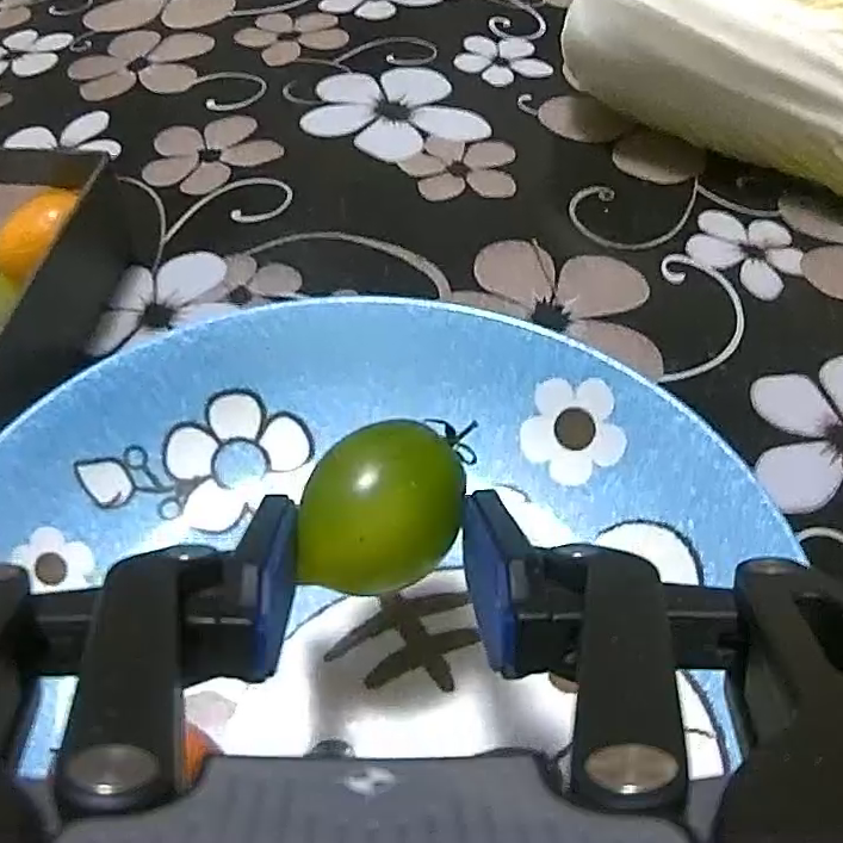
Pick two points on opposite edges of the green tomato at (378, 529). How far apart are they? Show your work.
Physical size ≈ 2.8 cm
Edges: (370, 593), (392, 421)
Size in pixels = √((392 - 370)² + (593 - 421)²) = 173 px
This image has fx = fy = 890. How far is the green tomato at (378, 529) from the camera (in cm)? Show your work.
Distance from the camera = focal length × physical size / size in pixels = 890 × 2.8 / 173 = 14.4 cm
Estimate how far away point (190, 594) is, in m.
0.094
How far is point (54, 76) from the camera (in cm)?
40.6
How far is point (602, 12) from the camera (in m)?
0.307
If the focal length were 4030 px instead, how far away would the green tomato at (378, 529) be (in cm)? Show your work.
Distance from the camera = focal length × physical size / size in pixels = 4030 × 2.8 / 173 = 65.2 cm
